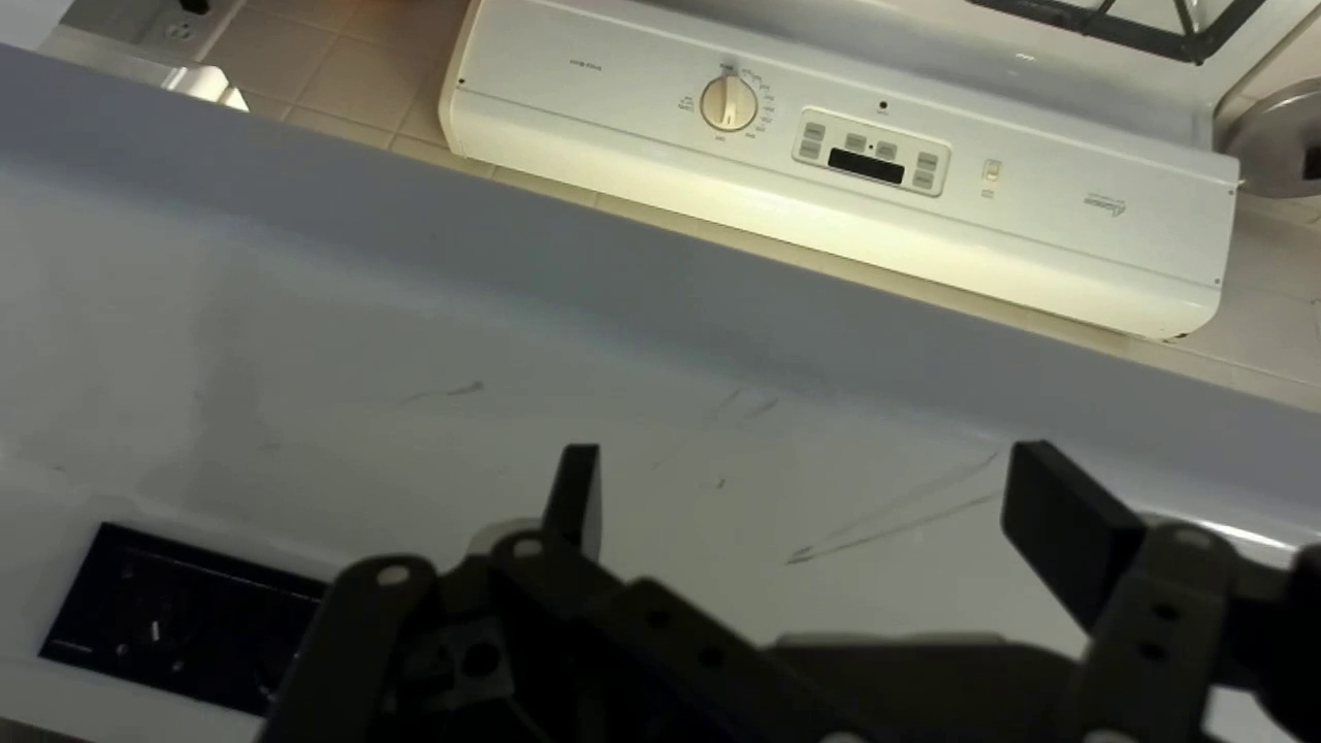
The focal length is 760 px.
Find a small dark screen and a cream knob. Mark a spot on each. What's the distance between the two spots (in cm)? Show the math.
Small dark screen: pixel (864, 166), depth ≈ 72.5 cm
Cream knob: pixel (730, 102), depth ≈ 72.5 cm
Difference across the image ≈ 14.2 cm
Depth difference = 72.5 - 72.5 = 0.0 cm
Distance = √(difference across the image² + depth difference²) = √(14.2² + 0.0²) = 14.2 cm
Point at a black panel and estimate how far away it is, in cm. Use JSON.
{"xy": [185, 618], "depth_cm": 28.2}
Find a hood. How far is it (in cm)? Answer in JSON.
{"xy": [361, 331], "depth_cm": 20.1}
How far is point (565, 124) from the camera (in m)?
0.719
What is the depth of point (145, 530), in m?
0.293
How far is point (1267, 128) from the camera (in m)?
0.805
